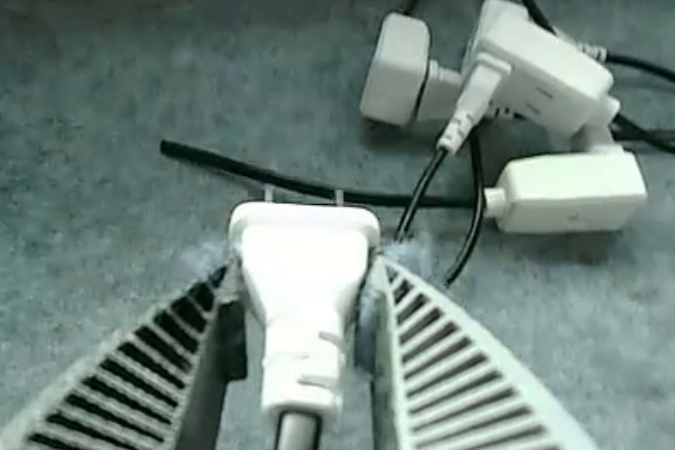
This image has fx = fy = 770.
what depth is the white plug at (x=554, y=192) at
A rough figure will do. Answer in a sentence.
The distance between the lens and the white plug at (x=554, y=192) is 28 centimetres.

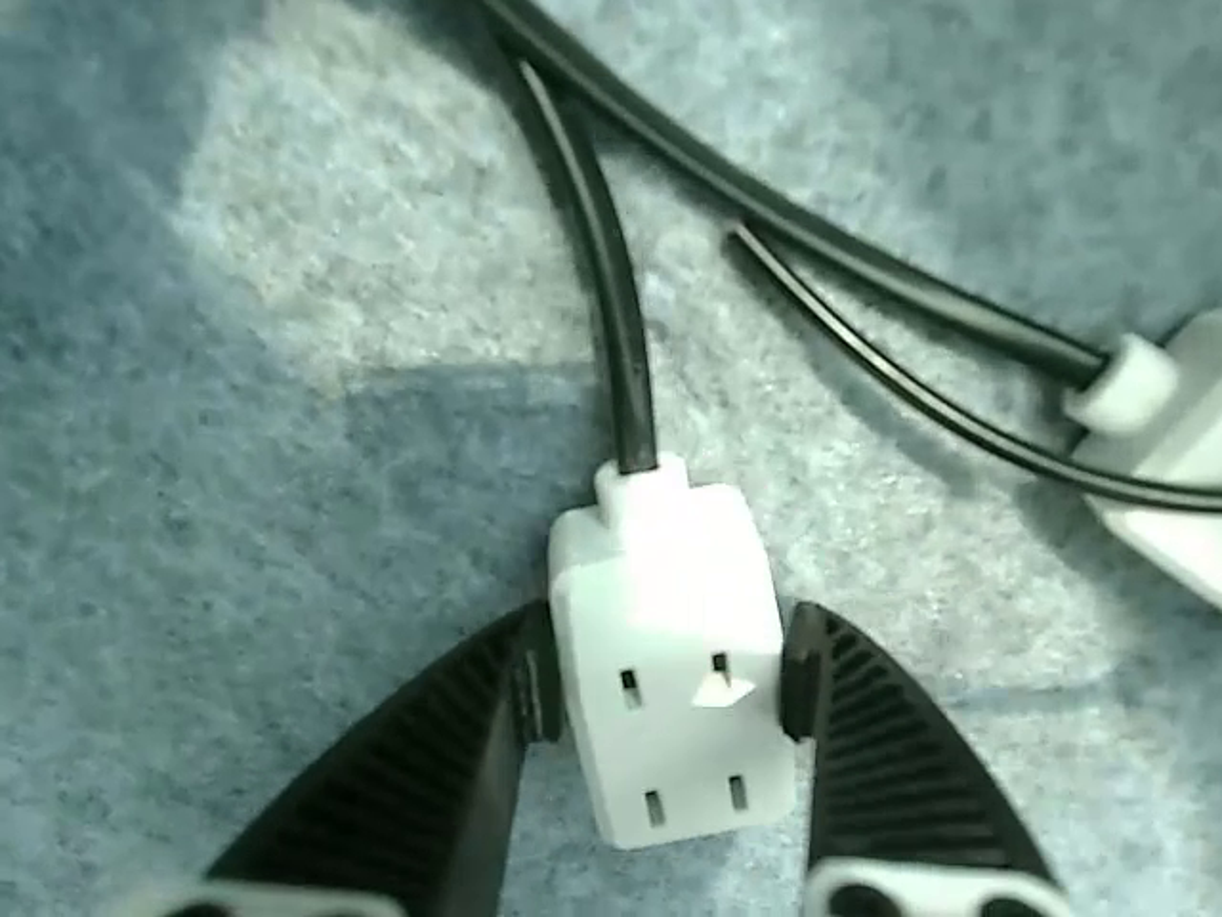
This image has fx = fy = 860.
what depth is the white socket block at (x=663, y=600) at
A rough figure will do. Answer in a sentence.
The distance between the lens and the white socket block at (x=663, y=600) is 11 centimetres.

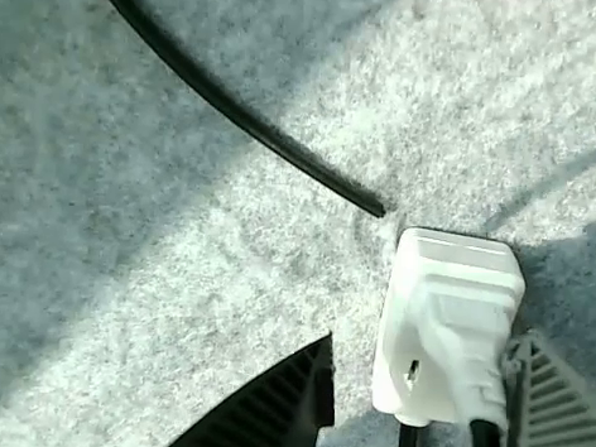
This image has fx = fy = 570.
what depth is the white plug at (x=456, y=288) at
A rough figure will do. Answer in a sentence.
The distance between the lens and the white plug at (x=456, y=288) is 13 centimetres.

